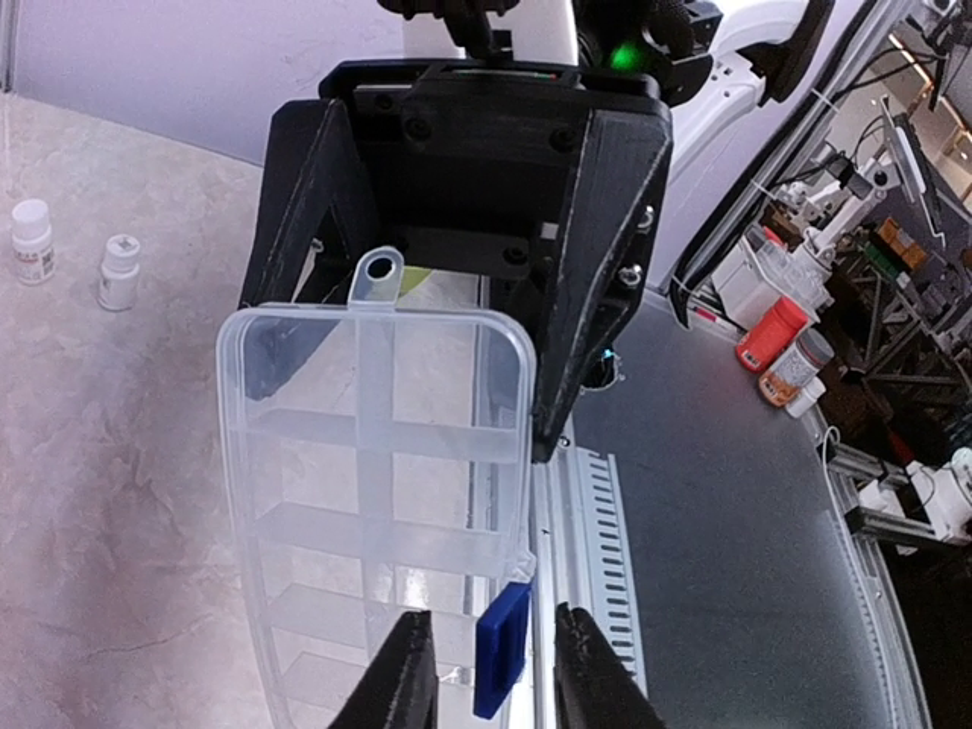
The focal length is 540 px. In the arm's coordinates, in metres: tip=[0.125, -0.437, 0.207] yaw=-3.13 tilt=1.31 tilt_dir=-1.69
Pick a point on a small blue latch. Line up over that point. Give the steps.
Small blue latch: pixel (501, 629)
Where the gripper would land: (494, 630)
Offset right in the image ≈ -0.002 m
Offset up in the image ≈ -0.002 m
Image right, in the arm's axes = (cos(yaw), sin(yaw)) = (cos(-3.13), sin(-3.13)) = (-1.000, -0.012)
Image up, in the arm's axes = (-sin(yaw), cos(yaw)) = (0.012, -1.000)
Move = offset right × image right + offset up × image up = -0.002 × (-1.000, -0.012) + (-0.002) × (0.012, -1.000) = (0.002, 0.002) m
Target = tip + move = (0.125, -0.437) + (0.002, 0.002) = (0.127, -0.435) m
Distance to move = √(0.002² + 0.002²) = 0.003 m
Lined up to begin with (within 0.02 m)? 0.003 < 0.02, so yes
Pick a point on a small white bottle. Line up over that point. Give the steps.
Small white bottle: pixel (123, 249)
Where the gripper would land: (494, 630)
Offset right in the image ≈ -0.207 m
Offset up in the image ≈ 0.243 m
Image right, in the arm's axes = (cos(yaw), sin(yaw)) = (cos(-3.13), sin(-3.13)) = (-1.000, -0.012)
Image up, in the arm's axes = (-sin(yaw), cos(yaw)) = (0.012, -1.000)
Move = offset right × image right + offset up × image up = -0.207 × (-1.000, -0.012) + 0.243 × (0.012, -1.000) = (0.210, -0.241) m
Target = tip + move = (0.125, -0.437) + (0.210, -0.241) = (0.335, -0.678) m
Distance to move = √(0.210² + (-0.241)²) = 0.320 m
Lined up to begin with (within 0.02 m)? 0.320 ≥ 0.02, so no
